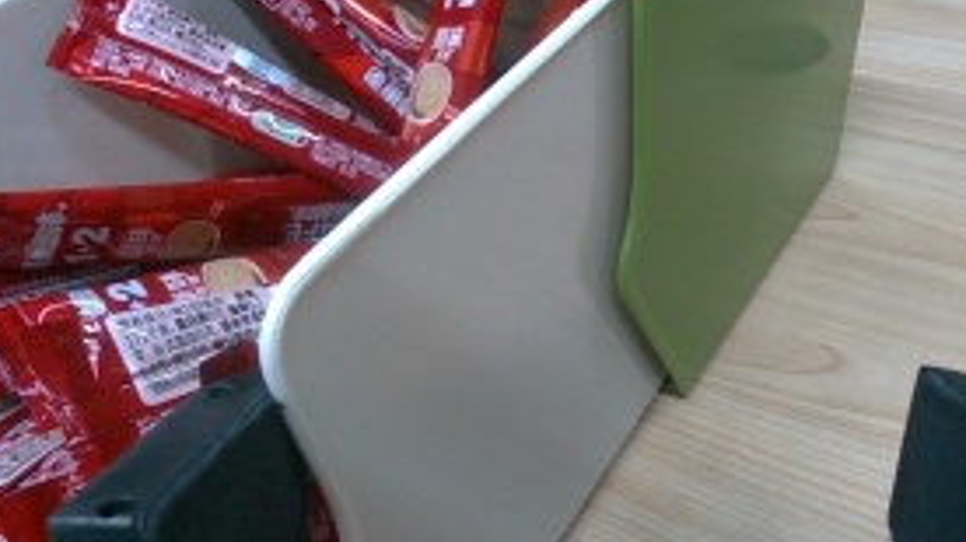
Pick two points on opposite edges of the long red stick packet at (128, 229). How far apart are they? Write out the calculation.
True size ~ 1.6 cm
Opposite edges: (126, 187), (131, 260)
Size in the image = sqrt((131 - 126)**2 + (260 - 187)**2) = 73 px
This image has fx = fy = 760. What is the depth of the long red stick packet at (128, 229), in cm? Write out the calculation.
Depth = focal length * true size / size in the image = 760 * 1.6 / 73 = 16.7 cm
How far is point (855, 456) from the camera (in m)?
0.19
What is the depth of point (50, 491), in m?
0.13
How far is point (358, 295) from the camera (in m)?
0.09
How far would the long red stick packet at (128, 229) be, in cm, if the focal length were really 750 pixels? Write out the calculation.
Depth = focal length * true size / size in the image = 750 * 1.6 / 73 = 16.4 cm
